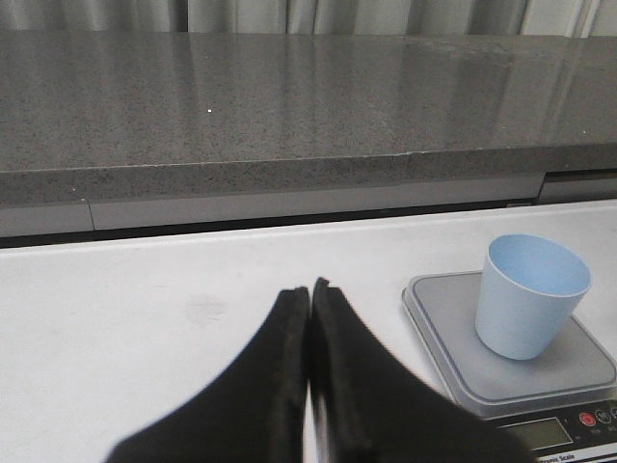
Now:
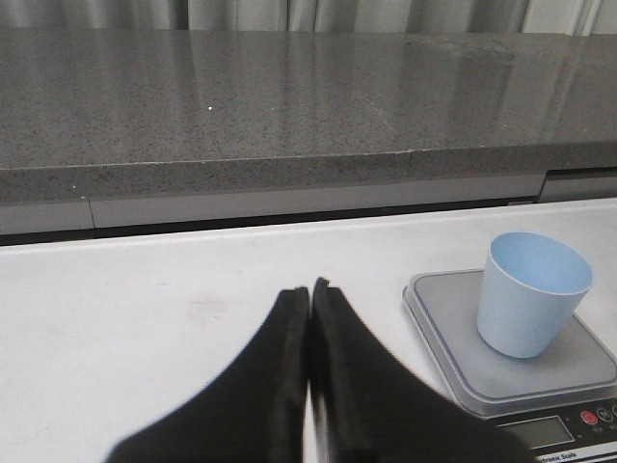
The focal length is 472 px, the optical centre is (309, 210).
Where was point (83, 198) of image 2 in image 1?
[83, 200]
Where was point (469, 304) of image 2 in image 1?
[467, 306]
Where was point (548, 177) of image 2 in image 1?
[546, 179]
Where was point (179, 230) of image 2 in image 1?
[179, 232]
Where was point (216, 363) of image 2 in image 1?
[215, 365]
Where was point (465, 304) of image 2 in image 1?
[463, 306]
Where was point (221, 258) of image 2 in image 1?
[220, 260]
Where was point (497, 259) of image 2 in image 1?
[496, 261]
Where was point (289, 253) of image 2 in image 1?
[289, 255]
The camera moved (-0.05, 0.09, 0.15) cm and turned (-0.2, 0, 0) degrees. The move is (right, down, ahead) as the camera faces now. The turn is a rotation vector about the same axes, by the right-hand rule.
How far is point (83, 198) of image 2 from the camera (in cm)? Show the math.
In image 1: (83, 200)
Lens distortion: small
Without the rotation = (83, 200) rotated by (0.2, 0, 0) degrees = (83, 198)
Parallax in x = 83 − 83 = 0 px, too small to triangulate
Estimated depth ≈ 52.4 cm
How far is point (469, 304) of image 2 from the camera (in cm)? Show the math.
In image 1: (467, 306)
Lens distortion: small
Without the rotation = (467, 306) rotated by (0.2, 0, 0) degrees = (467, 304)
Parallax in x = 467 − 469 = -2 px, too small to triangulate
Estimated depth ≈ 44.0 cm
